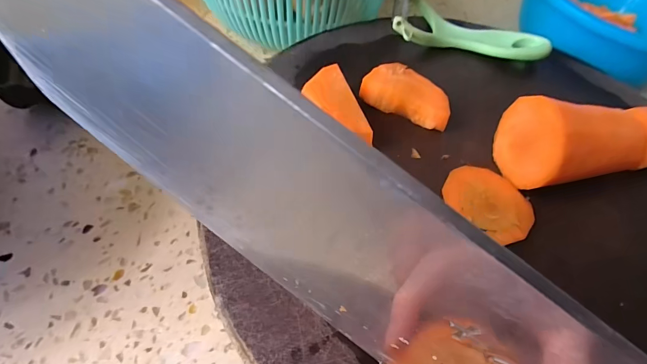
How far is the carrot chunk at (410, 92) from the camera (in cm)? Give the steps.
Opposite edges: (362, 78), (450, 113)
Actual size ≈ 5.8 cm
Apparent size = √((450 - 362)² + (113 - 78)²) = 95 px
Focal length ≈ 360 px
Depth = focal length · actual size / apparent size = 360 · 5.8 / 95 = 22.0 cm
